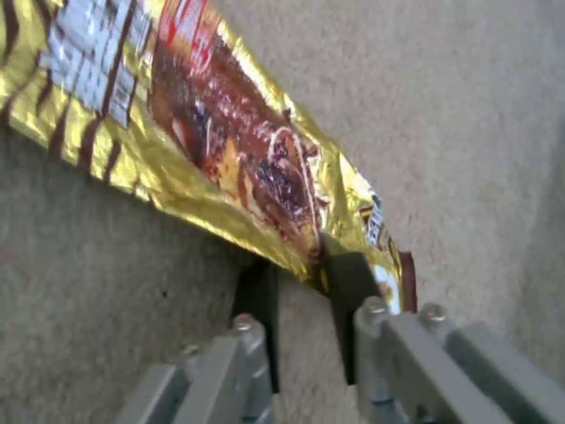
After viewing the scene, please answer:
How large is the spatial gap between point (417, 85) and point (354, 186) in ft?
0.31

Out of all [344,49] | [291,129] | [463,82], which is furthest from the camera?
[463,82]

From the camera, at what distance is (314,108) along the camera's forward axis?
138 millimetres

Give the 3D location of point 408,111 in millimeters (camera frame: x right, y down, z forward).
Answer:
(77, -44, 176)

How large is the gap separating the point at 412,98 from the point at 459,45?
82 millimetres

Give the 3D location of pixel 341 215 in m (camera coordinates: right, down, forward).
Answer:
(0.025, 0.002, 0.124)

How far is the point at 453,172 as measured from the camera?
193 mm

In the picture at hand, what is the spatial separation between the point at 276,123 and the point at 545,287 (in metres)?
0.27

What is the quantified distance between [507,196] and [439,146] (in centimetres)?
9.1

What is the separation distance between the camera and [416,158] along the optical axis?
0.17 meters

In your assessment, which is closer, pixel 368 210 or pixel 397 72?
pixel 368 210

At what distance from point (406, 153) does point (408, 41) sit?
0.198 ft

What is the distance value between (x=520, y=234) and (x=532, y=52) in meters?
0.17

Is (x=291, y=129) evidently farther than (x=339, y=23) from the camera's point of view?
No

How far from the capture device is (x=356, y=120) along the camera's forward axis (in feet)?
0.50

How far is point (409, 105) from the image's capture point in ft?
0.58

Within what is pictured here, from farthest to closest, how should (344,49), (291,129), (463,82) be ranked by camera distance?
(463,82)
(344,49)
(291,129)

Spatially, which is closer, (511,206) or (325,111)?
(325,111)

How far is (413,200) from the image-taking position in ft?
0.55

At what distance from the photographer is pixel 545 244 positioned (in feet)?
0.83

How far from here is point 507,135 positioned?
245mm

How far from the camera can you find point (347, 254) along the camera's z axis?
11.6 centimetres

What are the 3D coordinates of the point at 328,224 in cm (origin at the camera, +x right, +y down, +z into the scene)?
(1.9, 0.5, 12.2)
